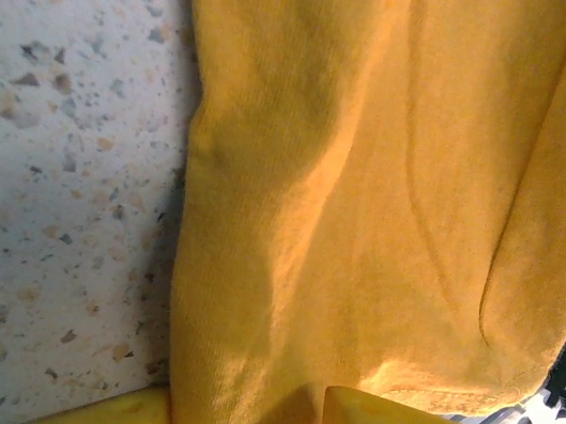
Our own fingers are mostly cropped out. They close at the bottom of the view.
To center the yellow cloth located at 383,239 on the gripper's axis, what sideways and vertical motion is required?
1. right 31 mm, down 32 mm
2. left 31 mm, up 32 mm
3. left 31 mm, down 32 mm
4. right 31 mm, up 32 mm
4
The yellow cloth located at 383,239: how far in front of the fingers, along the direction the hand points?
22 mm
